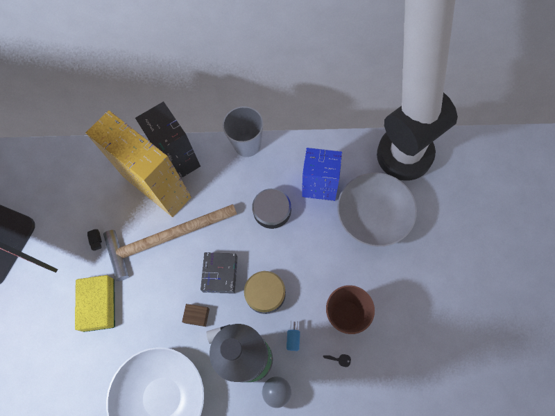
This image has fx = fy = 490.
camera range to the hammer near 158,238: 41 inches
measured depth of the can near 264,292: 39 inches
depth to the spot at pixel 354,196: 42 inches
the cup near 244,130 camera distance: 45 inches
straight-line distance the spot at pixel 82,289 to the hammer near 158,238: 7 inches
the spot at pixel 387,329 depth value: 39 inches
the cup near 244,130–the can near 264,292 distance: 15 inches
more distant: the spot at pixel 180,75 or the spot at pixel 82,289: The spot at pixel 180,75
